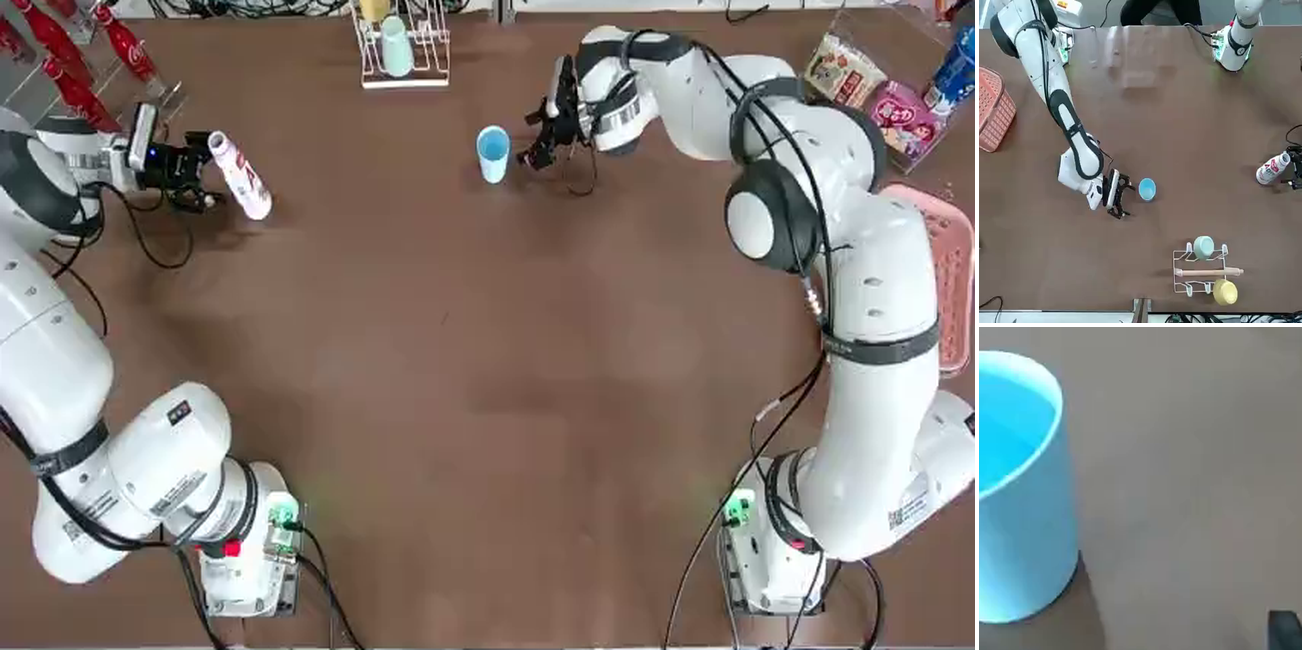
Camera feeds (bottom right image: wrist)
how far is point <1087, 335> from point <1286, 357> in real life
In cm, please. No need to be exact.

I get 13 cm.

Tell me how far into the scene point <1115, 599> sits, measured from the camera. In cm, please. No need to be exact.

Approximately 21 cm.

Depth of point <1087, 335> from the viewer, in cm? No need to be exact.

About 33 cm.

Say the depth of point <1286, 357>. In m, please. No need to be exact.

About 0.30 m.

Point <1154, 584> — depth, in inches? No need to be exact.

Roughly 8 in from the viewpoint.

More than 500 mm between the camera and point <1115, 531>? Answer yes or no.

No

